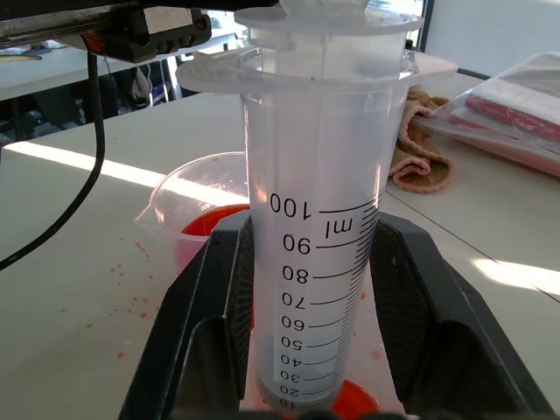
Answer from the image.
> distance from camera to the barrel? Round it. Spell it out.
eight centimetres
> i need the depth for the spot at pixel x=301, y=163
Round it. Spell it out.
seven centimetres
